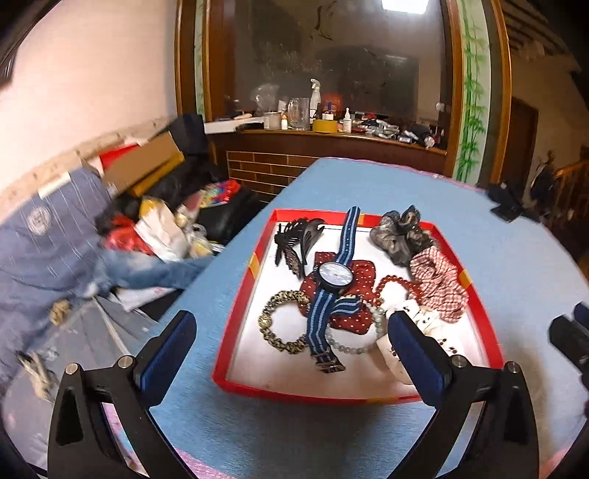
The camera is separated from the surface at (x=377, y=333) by 195mm.
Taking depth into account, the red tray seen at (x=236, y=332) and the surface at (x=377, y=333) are 134mm apart.
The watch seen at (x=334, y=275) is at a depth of 224mm.
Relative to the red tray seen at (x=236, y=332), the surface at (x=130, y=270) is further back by 446mm.
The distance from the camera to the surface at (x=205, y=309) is 231mm.
